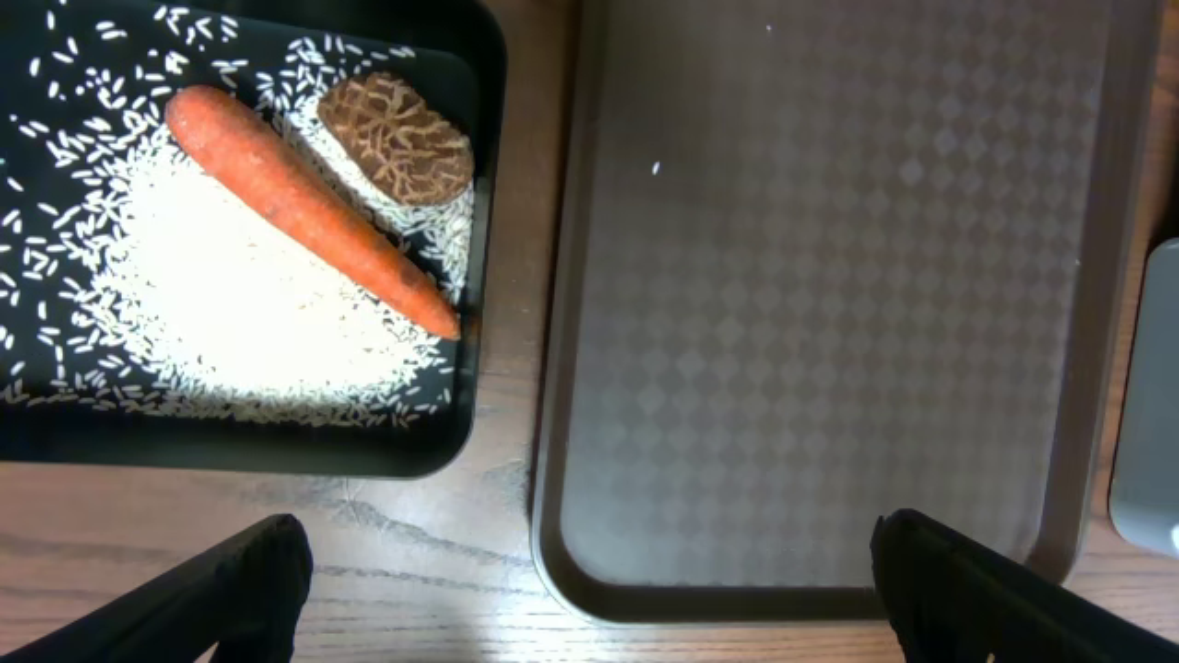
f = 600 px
Depth estimate for the black tray at column 56, row 424, please. [centimetres]
Answer:
23.7 centimetres, roughly.
Out of the brown serving tray at column 829, row 277 and the orange carrot at column 304, row 212, which one is the farther away?
Answer:
It would be the brown serving tray.
open gripper how much for the orange carrot at column 304, row 212 in centimetres?
Answer:
I'd put it at 2.4 centimetres.
Let me check the distance from the black tray at column 56, row 424 to the orange carrot at column 304, row 212. [centimetres]
Answer:
The distance is about 13.3 centimetres.
